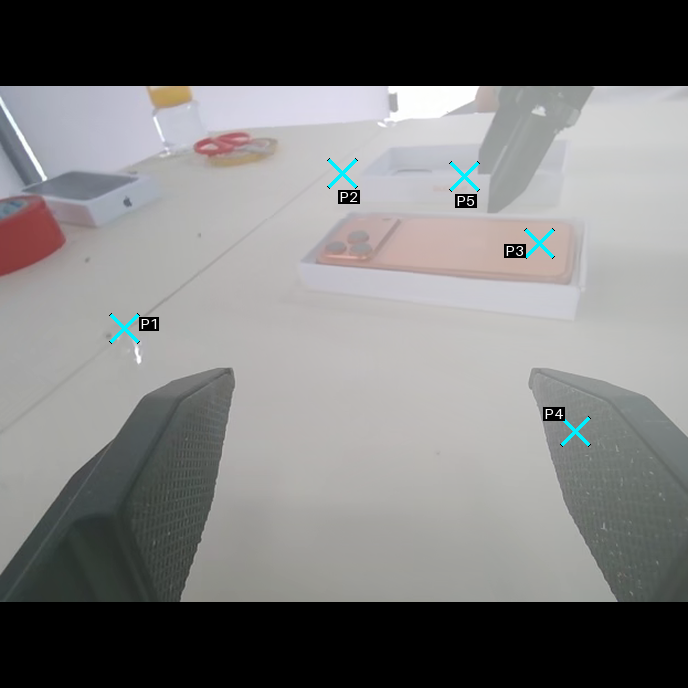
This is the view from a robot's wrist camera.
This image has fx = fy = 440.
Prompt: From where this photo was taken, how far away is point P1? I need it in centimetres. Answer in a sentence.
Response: It's about 30.5 centimetres away.

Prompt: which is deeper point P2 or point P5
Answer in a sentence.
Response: That's point P2.

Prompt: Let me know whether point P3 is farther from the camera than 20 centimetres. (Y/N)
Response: Y

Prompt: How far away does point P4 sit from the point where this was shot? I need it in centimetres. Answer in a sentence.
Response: It's 8.4 centimetres away.

